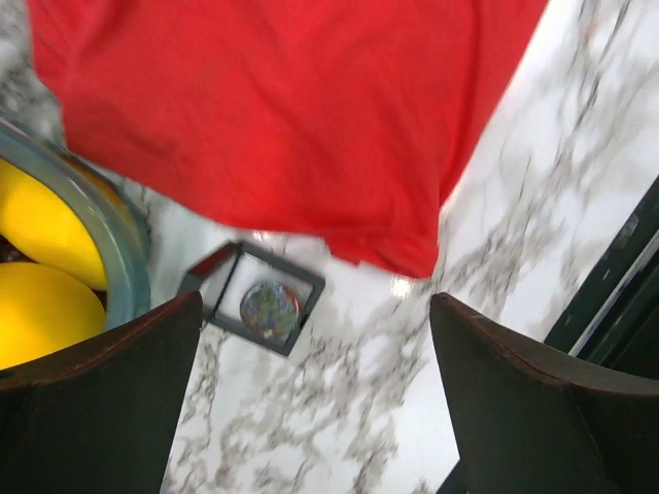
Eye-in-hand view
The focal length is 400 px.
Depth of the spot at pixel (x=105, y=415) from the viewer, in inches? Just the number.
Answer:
3.4
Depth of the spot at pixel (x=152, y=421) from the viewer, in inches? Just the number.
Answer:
4.3
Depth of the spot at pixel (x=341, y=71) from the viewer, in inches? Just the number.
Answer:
9.6
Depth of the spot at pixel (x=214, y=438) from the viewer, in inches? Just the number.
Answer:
13.6
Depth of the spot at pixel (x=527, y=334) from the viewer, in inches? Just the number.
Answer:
12.0
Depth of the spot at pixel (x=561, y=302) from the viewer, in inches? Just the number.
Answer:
11.6
